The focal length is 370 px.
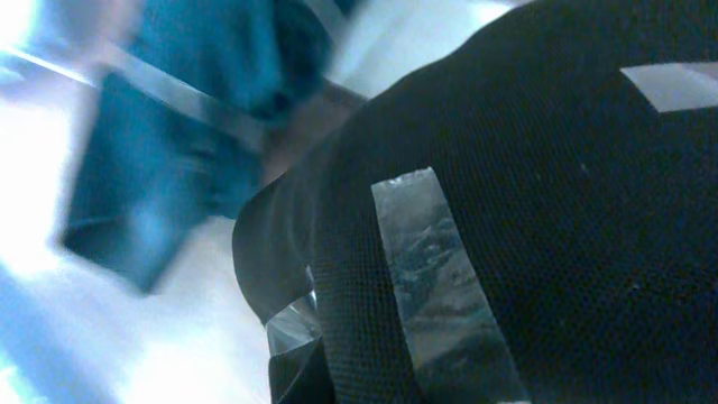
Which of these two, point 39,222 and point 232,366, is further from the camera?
point 39,222

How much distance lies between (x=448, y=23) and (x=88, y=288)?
338 millimetres

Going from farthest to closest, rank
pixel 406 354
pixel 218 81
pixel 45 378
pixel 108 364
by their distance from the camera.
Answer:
1. pixel 45 378
2. pixel 108 364
3. pixel 218 81
4. pixel 406 354

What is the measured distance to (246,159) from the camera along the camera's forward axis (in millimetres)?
242

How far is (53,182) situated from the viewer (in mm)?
318

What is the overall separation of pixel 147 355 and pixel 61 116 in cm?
22.1

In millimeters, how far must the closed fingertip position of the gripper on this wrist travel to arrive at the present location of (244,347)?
182

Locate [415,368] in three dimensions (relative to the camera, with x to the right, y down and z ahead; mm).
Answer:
(10, 29, 62)

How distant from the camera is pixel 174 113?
8.87 inches

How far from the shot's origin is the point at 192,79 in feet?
0.732

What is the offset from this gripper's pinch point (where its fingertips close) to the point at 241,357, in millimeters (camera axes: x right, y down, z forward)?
(-77, 72, 152)

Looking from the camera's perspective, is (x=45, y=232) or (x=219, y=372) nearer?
(x=219, y=372)

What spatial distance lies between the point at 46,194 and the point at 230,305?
0.708ft

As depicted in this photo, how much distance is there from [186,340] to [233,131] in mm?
154

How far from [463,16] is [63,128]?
339 millimetres

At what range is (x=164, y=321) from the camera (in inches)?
10.59

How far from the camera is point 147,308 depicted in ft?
0.903

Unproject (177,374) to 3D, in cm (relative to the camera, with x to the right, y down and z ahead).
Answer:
(-13.0, 12.7, 26.4)

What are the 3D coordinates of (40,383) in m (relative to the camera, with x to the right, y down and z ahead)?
(-0.271, 0.157, 0.311)

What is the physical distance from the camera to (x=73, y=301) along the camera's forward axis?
0.997ft

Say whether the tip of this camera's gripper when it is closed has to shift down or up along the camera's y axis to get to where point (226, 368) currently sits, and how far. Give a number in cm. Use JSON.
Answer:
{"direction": "down", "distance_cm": 8.2}

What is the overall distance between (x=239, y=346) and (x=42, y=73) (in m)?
0.308

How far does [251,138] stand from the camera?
241 mm

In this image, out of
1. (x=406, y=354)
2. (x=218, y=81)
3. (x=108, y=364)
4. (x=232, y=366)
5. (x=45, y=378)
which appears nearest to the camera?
(x=406, y=354)

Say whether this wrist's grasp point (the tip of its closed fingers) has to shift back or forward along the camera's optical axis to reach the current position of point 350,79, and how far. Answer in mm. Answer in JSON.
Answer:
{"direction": "forward", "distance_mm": 133}

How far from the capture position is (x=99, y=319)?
29.3cm

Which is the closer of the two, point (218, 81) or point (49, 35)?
point (218, 81)
